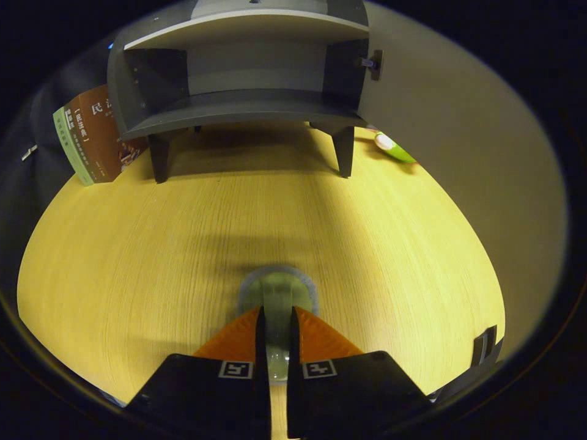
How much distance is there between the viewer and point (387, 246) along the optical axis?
219mm

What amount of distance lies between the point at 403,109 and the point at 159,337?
1.122ft

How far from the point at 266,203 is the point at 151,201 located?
0.172 metres

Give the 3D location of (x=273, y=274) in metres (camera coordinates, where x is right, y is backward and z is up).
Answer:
(-0.018, -0.176, -0.057)

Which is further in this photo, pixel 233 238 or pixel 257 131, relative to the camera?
pixel 257 131

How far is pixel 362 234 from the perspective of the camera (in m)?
0.228

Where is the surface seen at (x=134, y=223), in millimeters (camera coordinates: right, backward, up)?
(-212, -208, -3)

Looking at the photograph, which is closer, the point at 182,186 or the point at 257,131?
the point at 182,186

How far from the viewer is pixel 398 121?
0.529 ft

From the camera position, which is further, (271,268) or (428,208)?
(428,208)

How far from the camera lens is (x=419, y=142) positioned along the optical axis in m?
0.142

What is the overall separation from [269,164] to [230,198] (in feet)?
0.344

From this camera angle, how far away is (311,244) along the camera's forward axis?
0.213 metres

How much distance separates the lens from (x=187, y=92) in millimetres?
332

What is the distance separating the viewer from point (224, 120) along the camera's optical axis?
20.1 centimetres

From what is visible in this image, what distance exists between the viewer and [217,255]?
0.192m

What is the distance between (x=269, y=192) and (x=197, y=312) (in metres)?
0.188
